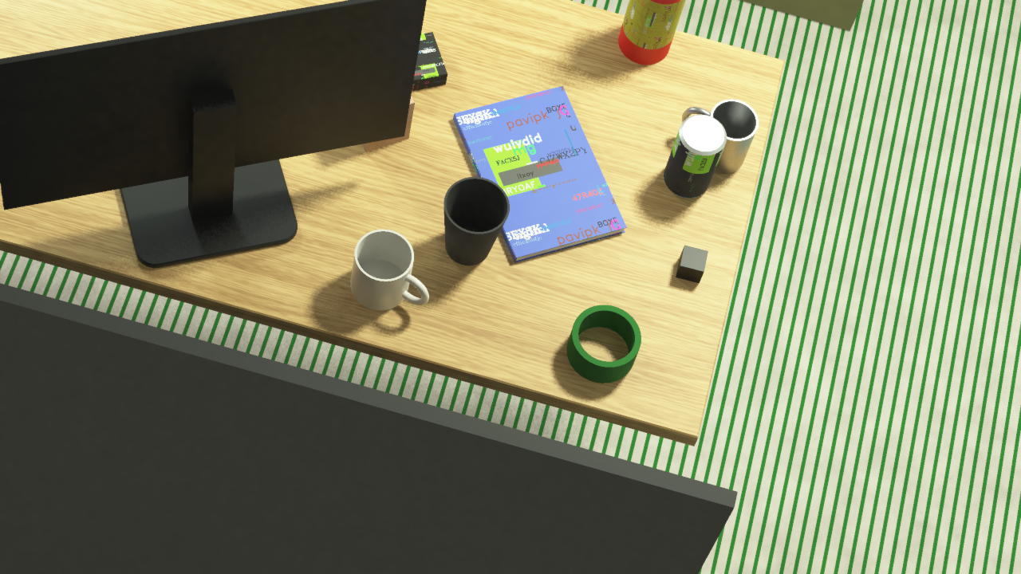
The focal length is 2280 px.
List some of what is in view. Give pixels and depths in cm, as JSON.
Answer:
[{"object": "monitor", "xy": [206, 119], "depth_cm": 284.6}, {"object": "can", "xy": [695, 155], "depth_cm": 309.2}]

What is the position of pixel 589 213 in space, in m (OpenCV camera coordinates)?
(0.108, -0.102, 3.143)

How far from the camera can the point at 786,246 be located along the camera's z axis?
4250 millimetres

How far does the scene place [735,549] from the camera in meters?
3.943

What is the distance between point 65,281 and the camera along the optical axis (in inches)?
158.45

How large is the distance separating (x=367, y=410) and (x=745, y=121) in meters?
0.930

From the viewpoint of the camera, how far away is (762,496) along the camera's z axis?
157.43 inches

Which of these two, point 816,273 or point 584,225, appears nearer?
point 584,225

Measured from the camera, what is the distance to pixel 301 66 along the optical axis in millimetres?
2853

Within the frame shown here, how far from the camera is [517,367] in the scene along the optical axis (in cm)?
303.1

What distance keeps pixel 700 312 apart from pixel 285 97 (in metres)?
0.644

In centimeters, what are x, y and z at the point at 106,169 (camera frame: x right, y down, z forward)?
(-52.0, -15.1, 293.2)

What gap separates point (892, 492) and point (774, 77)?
1028 mm

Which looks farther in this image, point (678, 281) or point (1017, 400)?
point (1017, 400)

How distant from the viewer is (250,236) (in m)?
3.062

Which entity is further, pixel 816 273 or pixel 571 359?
pixel 816 273

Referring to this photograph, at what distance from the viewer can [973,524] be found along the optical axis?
4.025 meters

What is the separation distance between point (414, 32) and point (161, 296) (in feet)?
4.327
